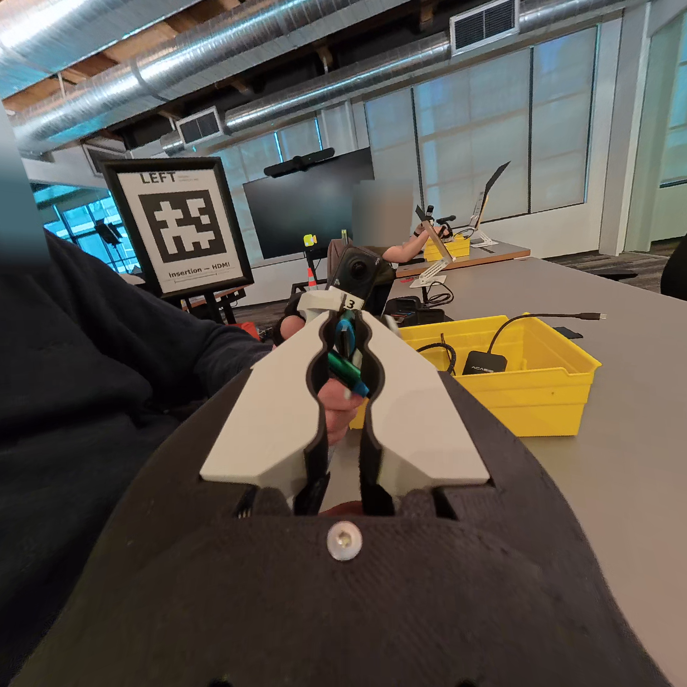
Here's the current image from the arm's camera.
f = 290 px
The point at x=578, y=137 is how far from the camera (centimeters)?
394.8 cm.

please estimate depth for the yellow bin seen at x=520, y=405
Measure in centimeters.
34.7 cm.

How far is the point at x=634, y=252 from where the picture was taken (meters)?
4.034 m.

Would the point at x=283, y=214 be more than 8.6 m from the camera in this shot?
Nope.

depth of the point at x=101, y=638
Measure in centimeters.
3.9 cm.

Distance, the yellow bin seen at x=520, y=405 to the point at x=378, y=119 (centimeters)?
525.3 cm.

